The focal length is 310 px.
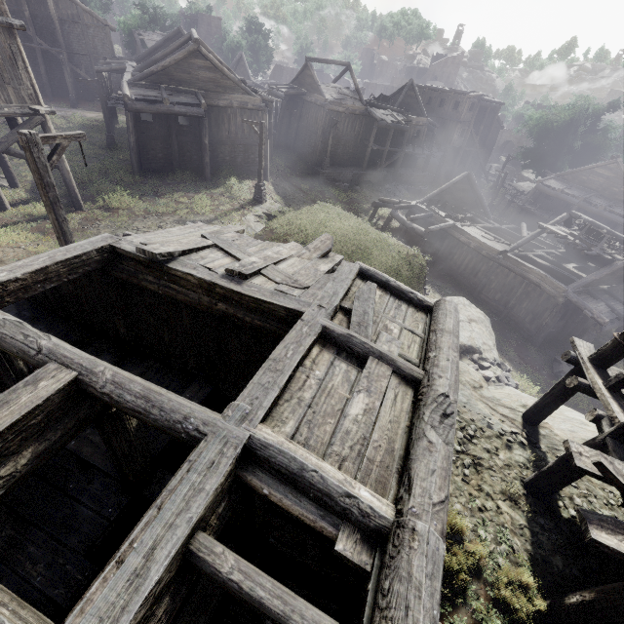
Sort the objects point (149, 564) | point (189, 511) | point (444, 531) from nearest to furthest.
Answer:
1. point (149, 564)
2. point (189, 511)
3. point (444, 531)

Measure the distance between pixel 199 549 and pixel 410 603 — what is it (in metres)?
1.82

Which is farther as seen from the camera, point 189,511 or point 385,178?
point 385,178

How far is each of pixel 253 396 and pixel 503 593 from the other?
5.89 m

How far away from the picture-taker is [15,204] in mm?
16016

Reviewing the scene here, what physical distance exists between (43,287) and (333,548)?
593 cm

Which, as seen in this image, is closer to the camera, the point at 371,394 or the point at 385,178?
the point at 371,394

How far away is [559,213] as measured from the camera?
33.8 meters

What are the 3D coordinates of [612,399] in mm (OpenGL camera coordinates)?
(5931, -1721, -6152)

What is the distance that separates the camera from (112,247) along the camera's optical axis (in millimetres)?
6117

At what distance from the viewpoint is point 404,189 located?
3650cm

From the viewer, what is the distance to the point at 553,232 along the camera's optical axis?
20.4 meters

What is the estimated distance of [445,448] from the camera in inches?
147

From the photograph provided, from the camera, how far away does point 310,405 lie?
4.06 m

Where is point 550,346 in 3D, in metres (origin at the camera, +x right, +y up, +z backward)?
(15.09, -2.19, -19.75)

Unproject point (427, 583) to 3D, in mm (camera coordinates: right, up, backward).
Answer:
(983, -2310, -2654)

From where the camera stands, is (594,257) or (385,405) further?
(594,257)

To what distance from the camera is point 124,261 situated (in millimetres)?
6230

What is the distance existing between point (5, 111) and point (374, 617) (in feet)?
63.8

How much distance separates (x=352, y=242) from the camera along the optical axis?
1761 cm

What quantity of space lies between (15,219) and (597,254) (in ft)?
101

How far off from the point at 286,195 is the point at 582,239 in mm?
22204

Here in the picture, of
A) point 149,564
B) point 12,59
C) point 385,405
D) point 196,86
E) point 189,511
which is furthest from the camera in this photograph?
point 196,86
